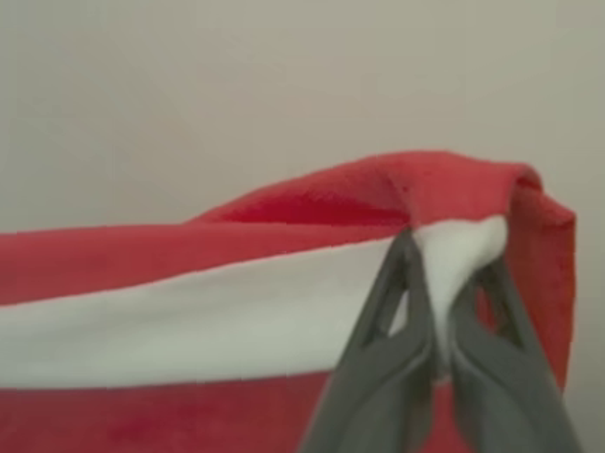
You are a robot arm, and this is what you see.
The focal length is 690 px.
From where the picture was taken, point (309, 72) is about 33cm away.
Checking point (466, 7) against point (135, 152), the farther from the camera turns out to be point (135, 152).
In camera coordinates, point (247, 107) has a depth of 35cm.
